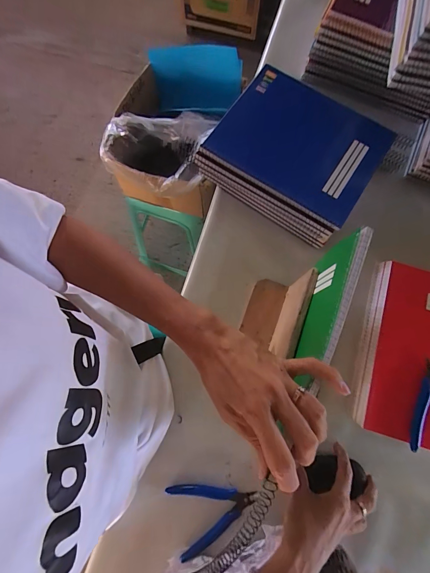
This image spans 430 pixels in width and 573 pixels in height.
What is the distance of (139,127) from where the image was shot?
2.077 ft

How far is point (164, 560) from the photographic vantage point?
390 mm

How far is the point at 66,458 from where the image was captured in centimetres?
21.0

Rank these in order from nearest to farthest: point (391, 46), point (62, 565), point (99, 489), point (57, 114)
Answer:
point (62, 565)
point (99, 489)
point (391, 46)
point (57, 114)

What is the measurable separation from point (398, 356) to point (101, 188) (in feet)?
4.571

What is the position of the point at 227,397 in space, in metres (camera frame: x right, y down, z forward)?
(0.011, 0.097, 0.262)

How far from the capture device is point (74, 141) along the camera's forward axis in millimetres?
1385

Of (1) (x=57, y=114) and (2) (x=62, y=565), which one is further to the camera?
(1) (x=57, y=114)

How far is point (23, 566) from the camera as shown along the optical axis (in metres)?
0.169

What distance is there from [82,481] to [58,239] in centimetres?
23.8

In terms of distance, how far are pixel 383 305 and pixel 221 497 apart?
1.167ft

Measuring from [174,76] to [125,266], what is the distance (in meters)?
0.604

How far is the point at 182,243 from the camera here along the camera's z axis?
131.8 centimetres

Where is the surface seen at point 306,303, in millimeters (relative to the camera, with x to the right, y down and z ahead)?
(112, 21, 367)

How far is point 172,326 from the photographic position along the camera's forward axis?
11.59 inches

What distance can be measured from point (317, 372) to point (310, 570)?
0.706ft

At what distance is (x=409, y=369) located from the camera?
0.427 metres

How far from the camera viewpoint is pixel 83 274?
33.2cm

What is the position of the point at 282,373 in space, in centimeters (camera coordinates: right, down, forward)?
(5.9, 7.6, 26.2)

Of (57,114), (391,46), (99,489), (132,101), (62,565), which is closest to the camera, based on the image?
(62,565)

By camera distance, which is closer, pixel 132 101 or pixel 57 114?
pixel 132 101

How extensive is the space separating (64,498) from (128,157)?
0.640 m

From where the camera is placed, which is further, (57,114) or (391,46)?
(57,114)
